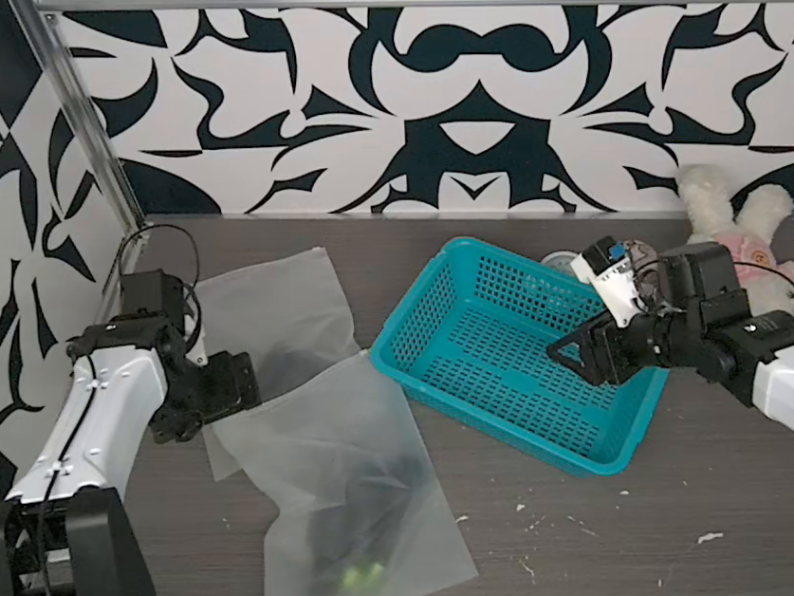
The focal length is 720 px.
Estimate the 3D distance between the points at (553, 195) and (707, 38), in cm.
34.4
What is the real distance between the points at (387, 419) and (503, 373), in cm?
18.3
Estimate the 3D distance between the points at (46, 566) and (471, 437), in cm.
56.9
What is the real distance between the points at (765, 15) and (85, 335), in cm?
93.9
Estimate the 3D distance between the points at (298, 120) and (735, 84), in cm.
66.5
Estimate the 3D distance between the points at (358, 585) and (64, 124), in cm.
78.0
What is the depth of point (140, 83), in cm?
106.0
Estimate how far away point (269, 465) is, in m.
0.858
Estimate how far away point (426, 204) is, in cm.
124.2
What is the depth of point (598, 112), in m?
1.112
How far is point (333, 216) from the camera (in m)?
1.248
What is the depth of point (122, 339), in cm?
61.6
